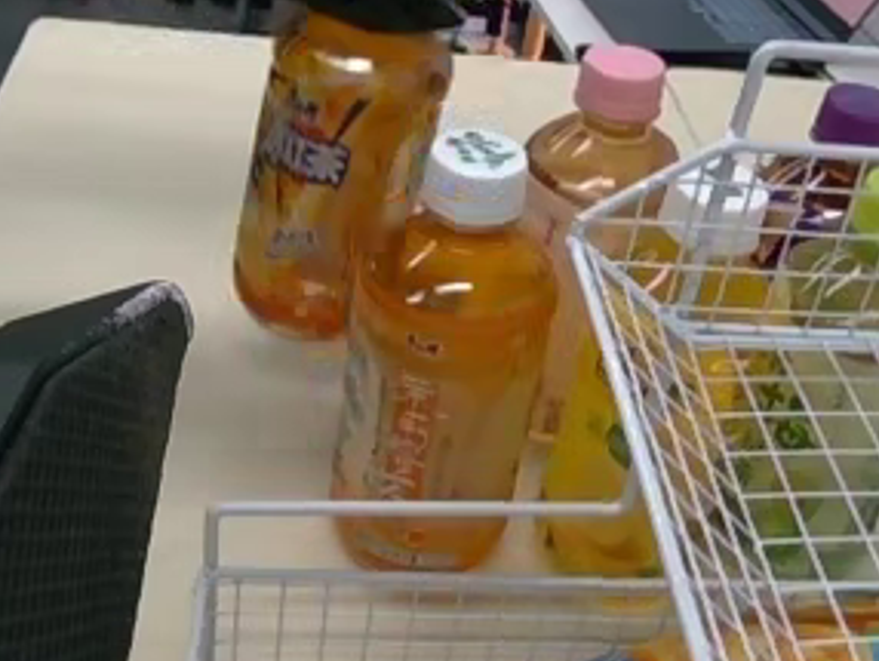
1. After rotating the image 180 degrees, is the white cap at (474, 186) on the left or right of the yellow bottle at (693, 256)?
Right
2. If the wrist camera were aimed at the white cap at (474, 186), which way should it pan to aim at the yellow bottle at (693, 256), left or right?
Right
